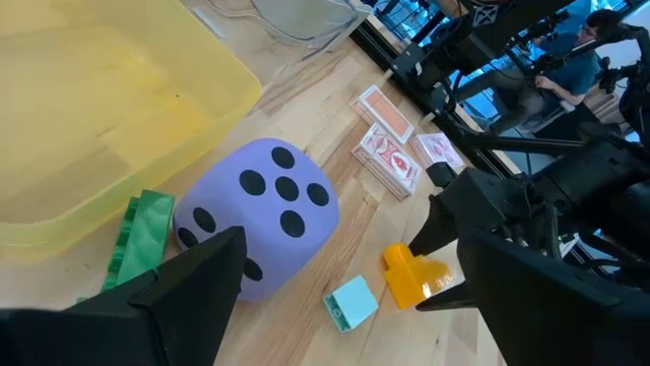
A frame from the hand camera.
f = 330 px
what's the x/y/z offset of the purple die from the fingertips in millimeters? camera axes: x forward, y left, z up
(80, 46, 15)
